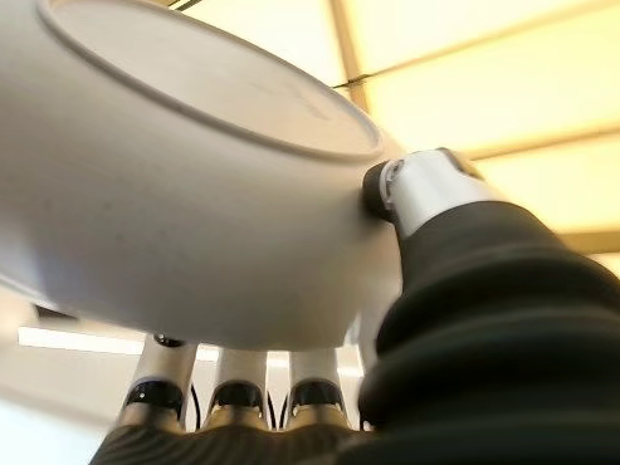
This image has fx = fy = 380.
**Question:** I want to know how far the pale round plate at column 126, row 169 is from the camera. Give it in cm. Return JSON.
**Answer:** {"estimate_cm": 8.1}

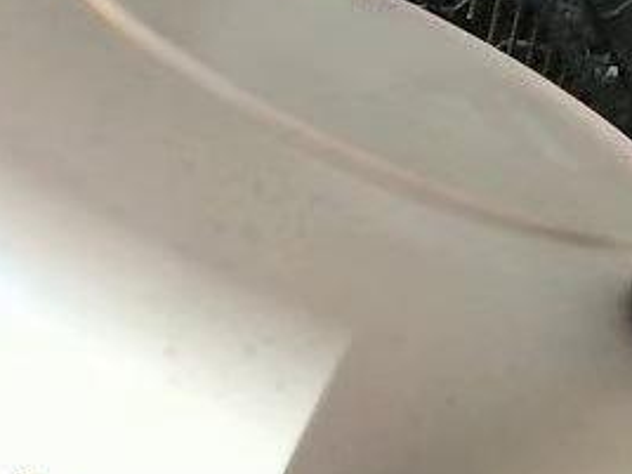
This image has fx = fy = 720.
**Question:** I want to know how far pixel column 67, row 371 is from the camera. Give it in cm. Return JSON.
**Answer:** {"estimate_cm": 8.7}

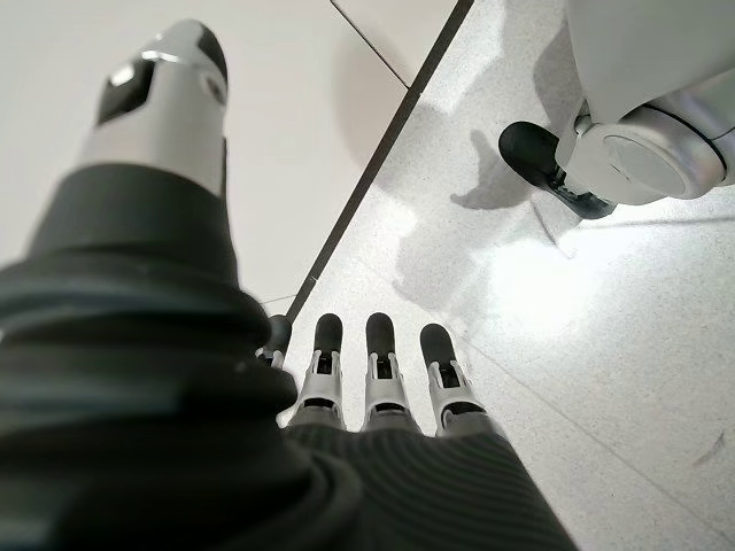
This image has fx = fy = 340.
**Question:** I want to know how far pixel column 311, row 63 is from the camera. Give it in cm. Return JSON.
**Answer:** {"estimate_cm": 37.1}

